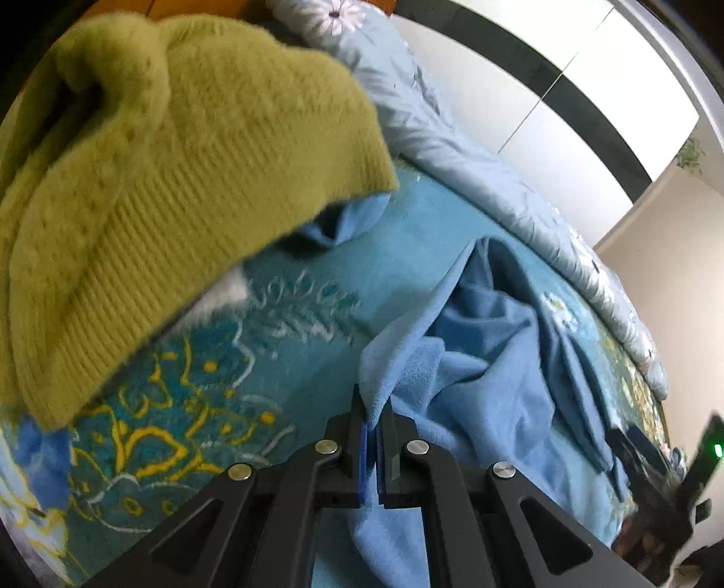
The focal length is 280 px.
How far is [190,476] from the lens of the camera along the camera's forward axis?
0.094 metres

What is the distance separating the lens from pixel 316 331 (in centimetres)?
17.8

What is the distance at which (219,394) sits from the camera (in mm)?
125

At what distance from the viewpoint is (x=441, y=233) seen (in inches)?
14.18

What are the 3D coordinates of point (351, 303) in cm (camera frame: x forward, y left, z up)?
(20.7, 1.1, 1.0)

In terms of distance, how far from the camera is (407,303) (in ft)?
0.777

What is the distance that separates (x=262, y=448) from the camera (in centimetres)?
12.0

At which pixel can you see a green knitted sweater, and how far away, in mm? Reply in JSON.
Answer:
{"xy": [158, 181], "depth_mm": 89}

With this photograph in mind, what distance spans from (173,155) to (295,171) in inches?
2.61

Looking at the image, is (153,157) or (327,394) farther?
(327,394)

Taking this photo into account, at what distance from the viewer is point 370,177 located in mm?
182

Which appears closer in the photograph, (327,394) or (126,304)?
(126,304)

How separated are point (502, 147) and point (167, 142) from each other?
1850mm

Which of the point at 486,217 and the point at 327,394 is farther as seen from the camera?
the point at 486,217

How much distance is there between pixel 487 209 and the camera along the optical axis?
0.508m

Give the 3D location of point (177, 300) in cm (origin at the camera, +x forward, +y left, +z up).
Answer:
(9.9, 8.1, 0.7)

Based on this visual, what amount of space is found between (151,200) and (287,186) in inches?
2.76

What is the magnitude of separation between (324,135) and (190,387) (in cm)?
16.2
